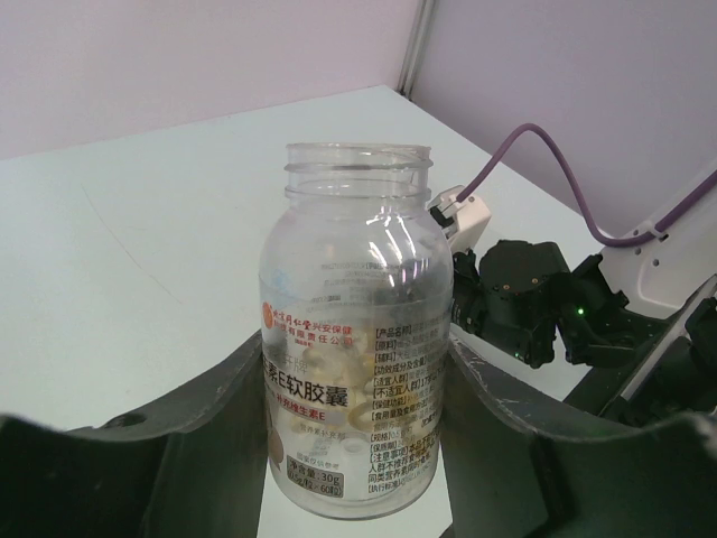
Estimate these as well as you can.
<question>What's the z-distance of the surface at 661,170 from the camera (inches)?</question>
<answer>28.5 inches</answer>
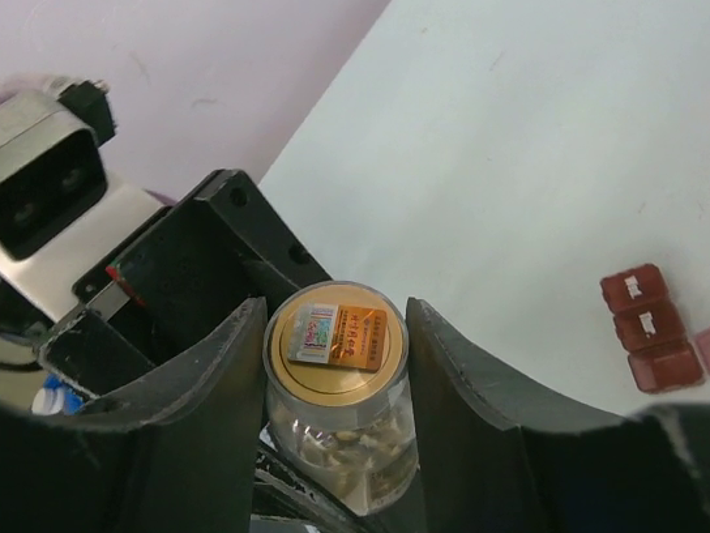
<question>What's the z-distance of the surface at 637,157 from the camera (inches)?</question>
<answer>16.5 inches</answer>
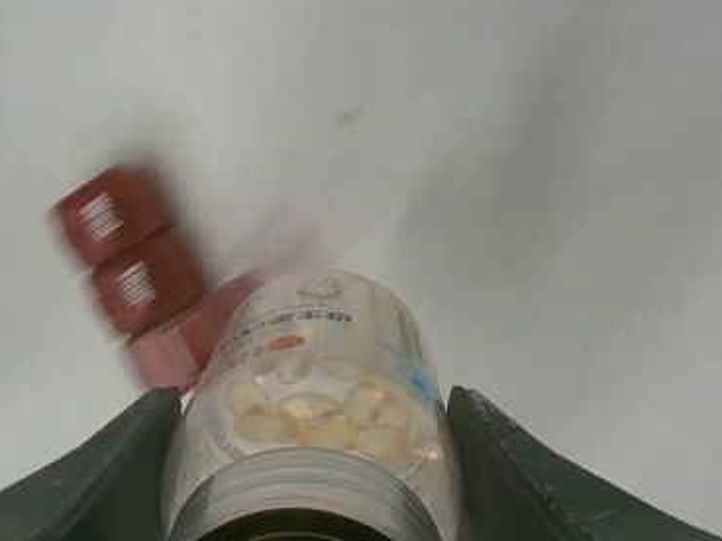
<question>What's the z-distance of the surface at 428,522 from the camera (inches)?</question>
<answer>4.2 inches</answer>
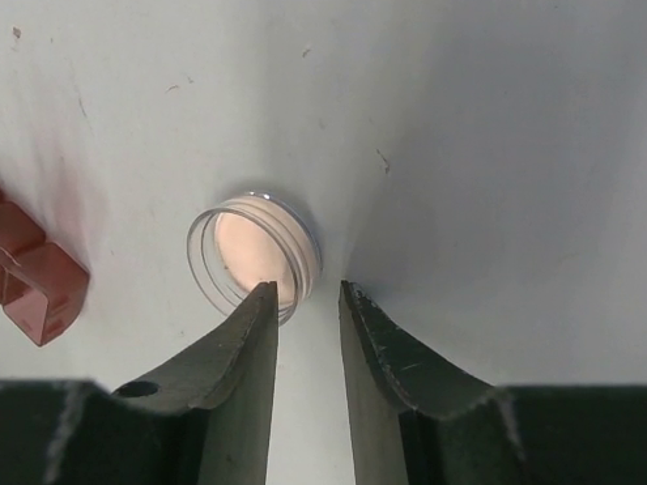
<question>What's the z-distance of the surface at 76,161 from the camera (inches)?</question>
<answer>7.5 inches</answer>
